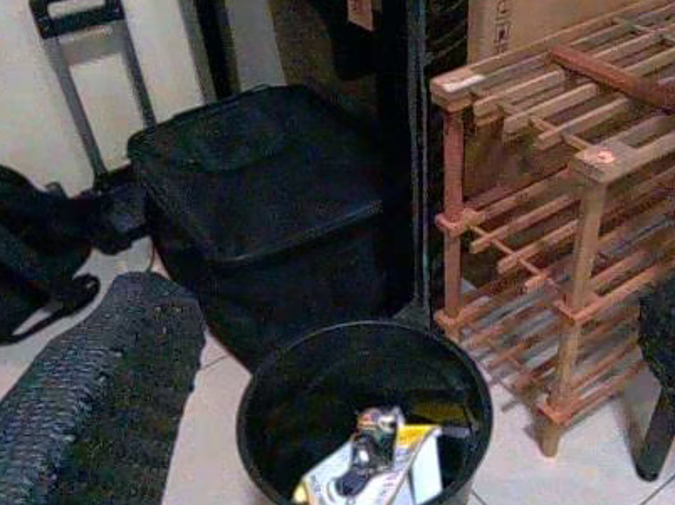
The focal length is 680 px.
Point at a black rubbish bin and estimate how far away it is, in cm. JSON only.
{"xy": [343, 369], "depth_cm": 80.4}
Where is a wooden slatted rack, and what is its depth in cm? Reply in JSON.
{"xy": [635, 101], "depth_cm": 69.3}
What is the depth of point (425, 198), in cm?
87.7
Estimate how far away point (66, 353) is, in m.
0.072
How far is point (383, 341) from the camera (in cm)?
78.3
